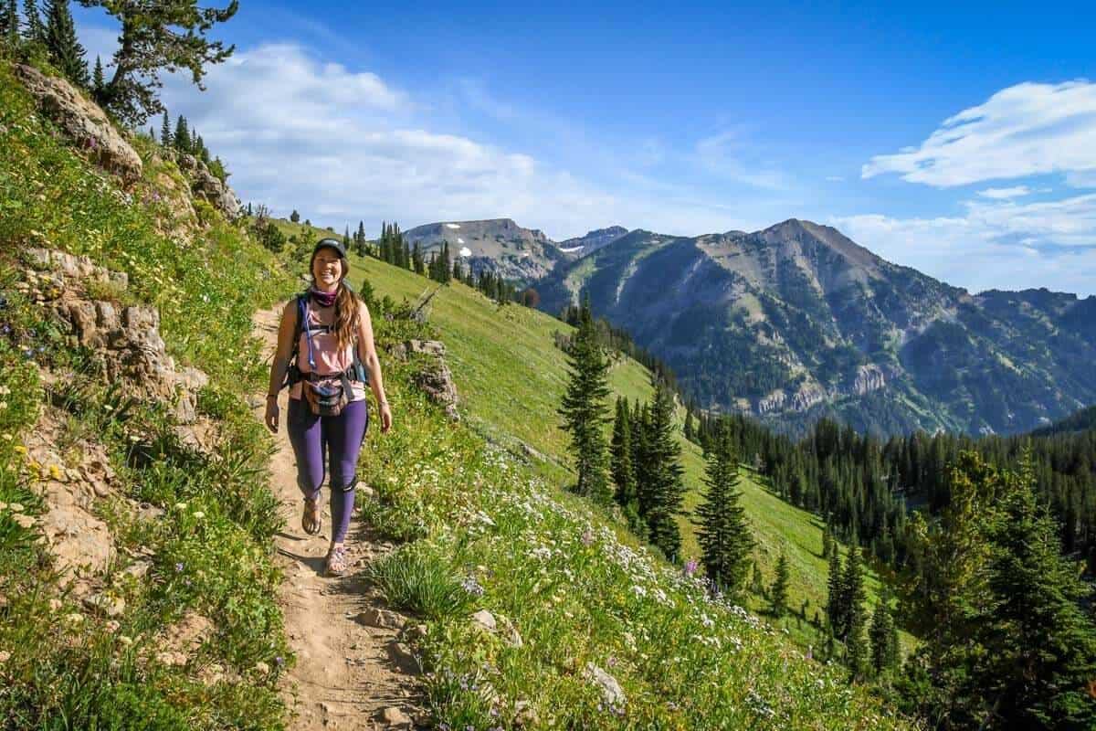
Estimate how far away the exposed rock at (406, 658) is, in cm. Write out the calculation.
Endpoints: (393, 642), (417, 674)
Actual span ≈ 34.3 cm
Span in the image = √((417 - 393)² + (674 - 642)²) = 40 px
Focal length ≈ 580 px
Distance = focal length × actual span / span in the image = 580 × 34.3 / 40 = 497.4 cm
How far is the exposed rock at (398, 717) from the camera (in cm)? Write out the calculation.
Endpoints: (380, 721), (412, 721)
Actual span ≈ 23.9 cm
Span in the image = 412 - 380 = 32 px
Distance = focal length × actual span / span in the image = 580 × 23.9 / 32 = 433.2 cm
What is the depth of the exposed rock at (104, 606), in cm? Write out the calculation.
Endpoints: (83, 600), (124, 609)
Actual span ≈ 29.6 cm
Span in the image = √((124 - 83)² + (609 - 600)²) = 42 px
Distance = focal length × actual span / span in the image = 580 × 29.6 / 42 = 408.8 cm
